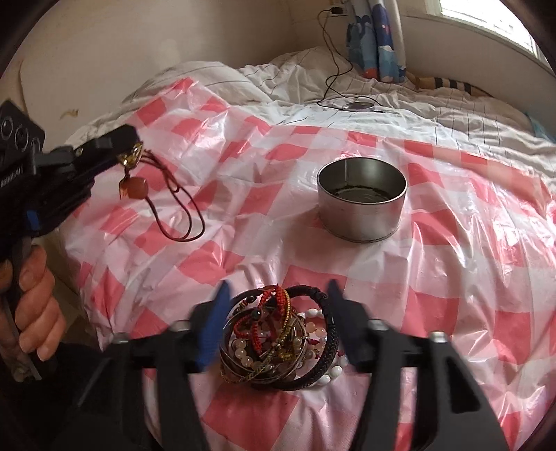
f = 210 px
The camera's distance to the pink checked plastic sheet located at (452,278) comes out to 14.2 cm.
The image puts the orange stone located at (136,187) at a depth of 11.2 cm.
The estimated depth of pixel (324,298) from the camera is 14.6 cm.
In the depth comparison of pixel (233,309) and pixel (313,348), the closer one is pixel (313,348).
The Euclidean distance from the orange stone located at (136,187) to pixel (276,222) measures 16.3 cm.
